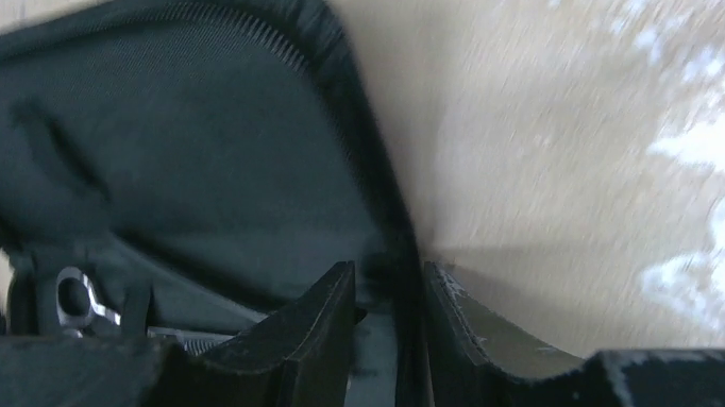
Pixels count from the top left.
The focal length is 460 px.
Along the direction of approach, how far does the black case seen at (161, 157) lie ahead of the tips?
~1.5 inches
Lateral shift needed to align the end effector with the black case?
left: 3.1 inches
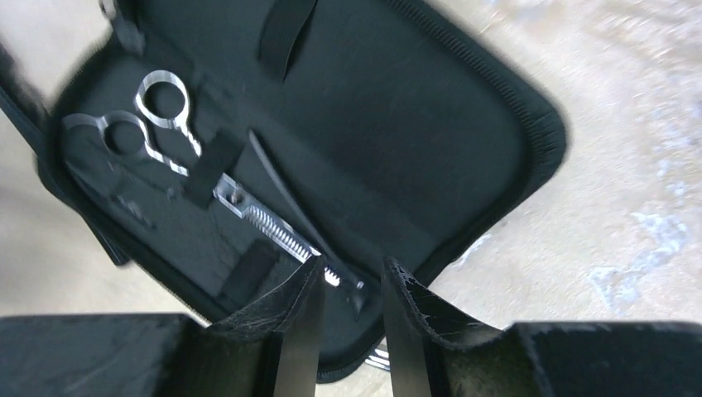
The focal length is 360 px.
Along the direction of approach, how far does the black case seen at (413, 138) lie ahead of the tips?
~2.5 inches
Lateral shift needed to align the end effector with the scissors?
left: 2.4 inches
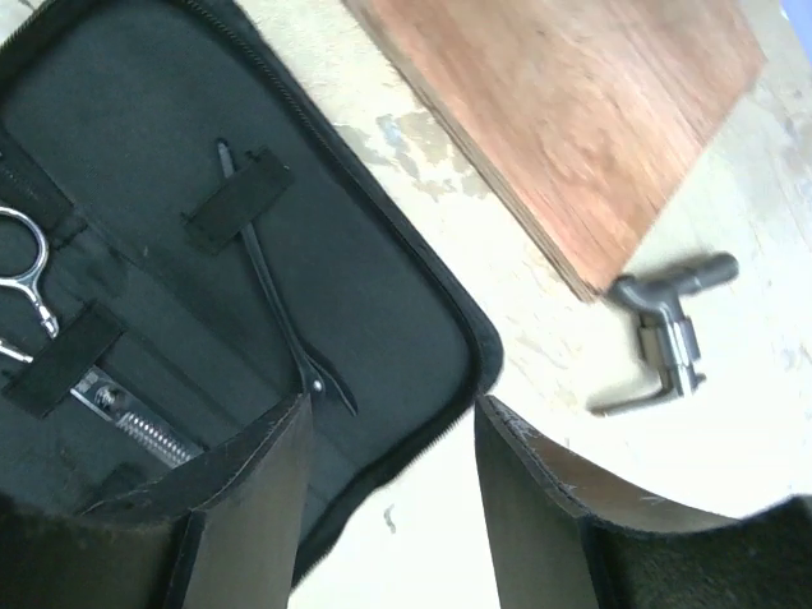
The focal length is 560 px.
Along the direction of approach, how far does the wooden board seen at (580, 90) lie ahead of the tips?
~8.1 inches
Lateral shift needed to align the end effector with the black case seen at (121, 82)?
left: 4.0 inches
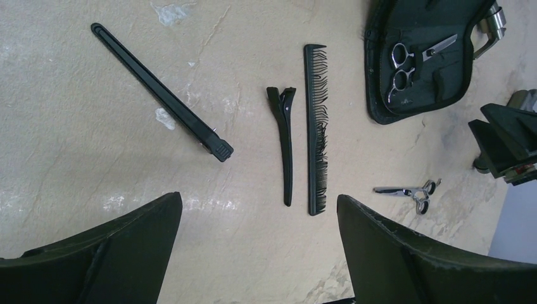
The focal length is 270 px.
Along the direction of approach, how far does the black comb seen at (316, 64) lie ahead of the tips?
~6.0 inches
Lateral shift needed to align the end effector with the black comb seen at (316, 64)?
right: 2.0 inches
